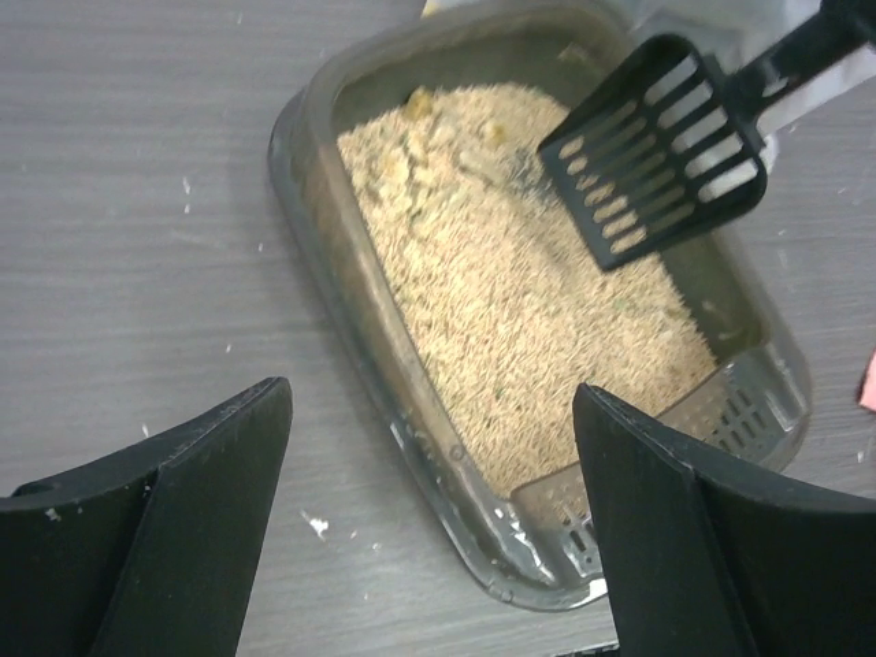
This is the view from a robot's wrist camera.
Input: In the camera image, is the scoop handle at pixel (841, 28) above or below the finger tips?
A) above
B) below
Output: A)
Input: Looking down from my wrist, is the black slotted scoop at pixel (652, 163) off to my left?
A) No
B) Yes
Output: A)
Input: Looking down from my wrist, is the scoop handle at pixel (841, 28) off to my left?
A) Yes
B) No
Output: B)
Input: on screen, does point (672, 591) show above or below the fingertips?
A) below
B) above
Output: A)
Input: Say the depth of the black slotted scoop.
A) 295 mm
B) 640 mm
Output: A)
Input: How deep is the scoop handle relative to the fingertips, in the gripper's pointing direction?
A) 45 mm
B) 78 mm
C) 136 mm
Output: C)
